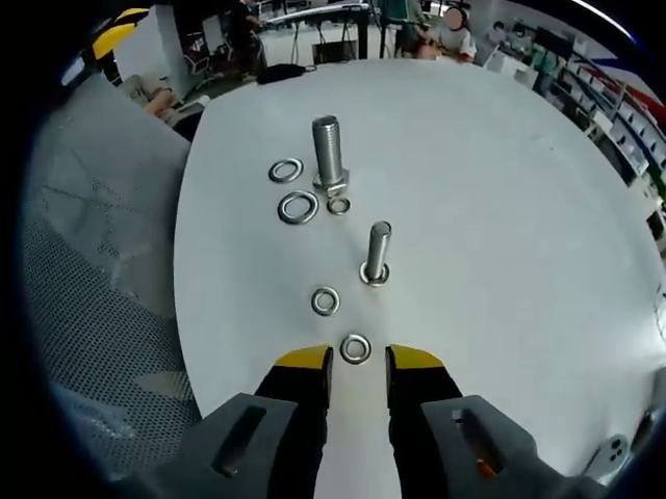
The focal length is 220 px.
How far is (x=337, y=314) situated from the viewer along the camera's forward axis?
5.53 inches

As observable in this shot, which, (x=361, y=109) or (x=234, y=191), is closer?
(x=234, y=191)

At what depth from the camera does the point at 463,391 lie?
110 mm

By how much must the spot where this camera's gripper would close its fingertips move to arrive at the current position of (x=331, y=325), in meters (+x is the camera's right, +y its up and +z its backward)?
(-0.023, 0.006, -0.009)

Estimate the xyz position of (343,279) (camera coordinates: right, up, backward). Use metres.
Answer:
(-0.004, -0.020, -0.152)

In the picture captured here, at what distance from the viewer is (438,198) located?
0.600 ft

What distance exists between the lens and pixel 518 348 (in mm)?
118

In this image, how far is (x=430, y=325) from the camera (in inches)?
5.26

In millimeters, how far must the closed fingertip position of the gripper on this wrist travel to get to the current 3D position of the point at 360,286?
37

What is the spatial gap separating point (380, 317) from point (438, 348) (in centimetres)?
4.5

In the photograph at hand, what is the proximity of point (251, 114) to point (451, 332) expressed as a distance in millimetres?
391

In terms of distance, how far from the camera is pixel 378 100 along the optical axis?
0.280 metres

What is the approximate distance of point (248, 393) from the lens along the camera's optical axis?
114mm

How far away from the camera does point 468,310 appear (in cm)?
13.6

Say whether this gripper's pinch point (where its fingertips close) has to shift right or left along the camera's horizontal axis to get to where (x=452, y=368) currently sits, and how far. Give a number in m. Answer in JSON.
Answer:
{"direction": "right", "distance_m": 0.057}

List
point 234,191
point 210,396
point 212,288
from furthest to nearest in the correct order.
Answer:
point 234,191 → point 212,288 → point 210,396

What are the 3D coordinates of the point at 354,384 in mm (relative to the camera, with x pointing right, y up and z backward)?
(3, -84, -119)

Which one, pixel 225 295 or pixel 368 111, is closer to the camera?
pixel 225 295

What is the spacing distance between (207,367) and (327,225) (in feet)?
0.488

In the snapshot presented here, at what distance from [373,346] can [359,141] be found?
20.4 centimetres

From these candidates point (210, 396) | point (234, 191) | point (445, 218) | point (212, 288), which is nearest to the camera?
point (210, 396)

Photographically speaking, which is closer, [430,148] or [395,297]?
[395,297]

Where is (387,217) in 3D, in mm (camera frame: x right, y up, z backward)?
(31, 26, -174)

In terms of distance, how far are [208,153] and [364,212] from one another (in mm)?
246

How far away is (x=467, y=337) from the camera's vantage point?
12.8 cm

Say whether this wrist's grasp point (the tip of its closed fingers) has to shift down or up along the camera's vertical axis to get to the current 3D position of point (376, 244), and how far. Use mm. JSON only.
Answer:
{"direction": "up", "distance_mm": 58}

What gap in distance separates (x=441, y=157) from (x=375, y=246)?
16.6cm
